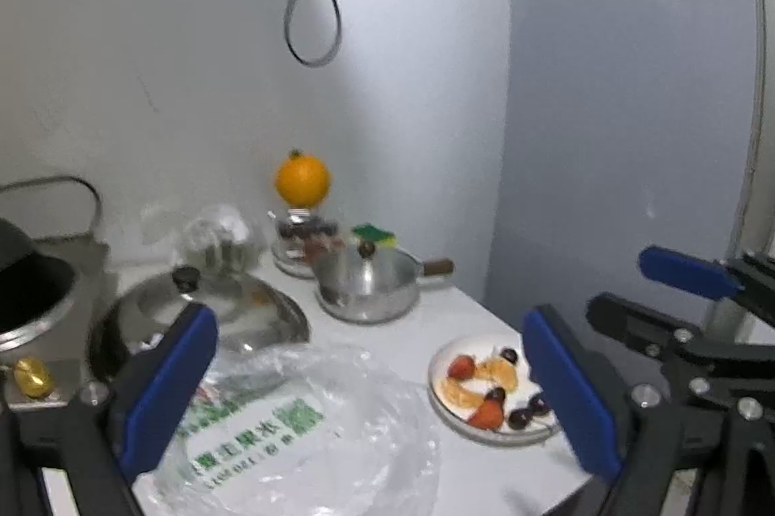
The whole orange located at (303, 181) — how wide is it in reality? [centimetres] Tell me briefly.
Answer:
The whole orange located at (303, 181) measures 9.0 centimetres across.
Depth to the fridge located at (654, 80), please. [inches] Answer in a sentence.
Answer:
In this image, the depth of the fridge located at (654, 80) is roughly 18.3 inches.
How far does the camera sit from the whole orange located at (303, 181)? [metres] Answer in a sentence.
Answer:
The camera is separated from the whole orange located at (303, 181) by 0.670 metres.
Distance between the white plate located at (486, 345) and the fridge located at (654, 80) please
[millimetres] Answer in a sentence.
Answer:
The distance from the white plate located at (486, 345) to the fridge located at (654, 80) is 442 millimetres.
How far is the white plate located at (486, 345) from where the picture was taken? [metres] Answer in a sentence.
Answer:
The distance between the lens and the white plate located at (486, 345) is 0.506 metres.
